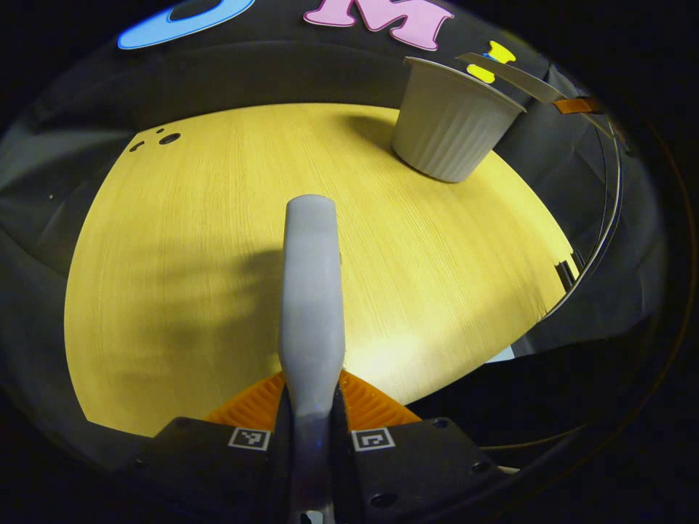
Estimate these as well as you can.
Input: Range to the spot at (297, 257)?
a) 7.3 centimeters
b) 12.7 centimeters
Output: b
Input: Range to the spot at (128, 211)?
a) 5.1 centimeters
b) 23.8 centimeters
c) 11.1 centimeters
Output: b
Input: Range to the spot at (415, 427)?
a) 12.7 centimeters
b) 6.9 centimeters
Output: b
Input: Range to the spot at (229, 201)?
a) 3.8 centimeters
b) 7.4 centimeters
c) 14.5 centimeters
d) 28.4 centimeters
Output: d
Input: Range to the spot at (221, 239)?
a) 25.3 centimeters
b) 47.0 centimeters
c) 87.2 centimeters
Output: a
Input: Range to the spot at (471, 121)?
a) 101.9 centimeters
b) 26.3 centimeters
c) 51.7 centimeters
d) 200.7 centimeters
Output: b
